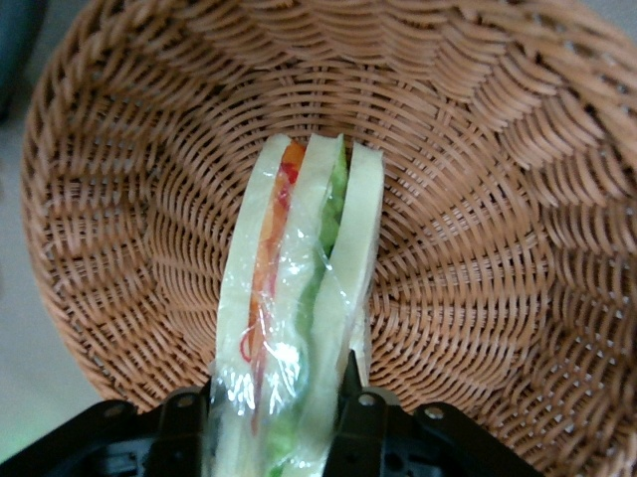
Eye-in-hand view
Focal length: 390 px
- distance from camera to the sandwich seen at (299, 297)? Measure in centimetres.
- 12.6 centimetres
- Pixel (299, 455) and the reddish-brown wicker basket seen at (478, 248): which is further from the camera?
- the reddish-brown wicker basket seen at (478, 248)
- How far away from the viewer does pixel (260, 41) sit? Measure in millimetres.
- 152 millimetres
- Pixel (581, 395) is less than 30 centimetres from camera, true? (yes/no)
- yes
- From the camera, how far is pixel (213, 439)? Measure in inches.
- 4.7 inches
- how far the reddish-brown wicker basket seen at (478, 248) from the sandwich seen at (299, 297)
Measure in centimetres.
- 9.0 centimetres
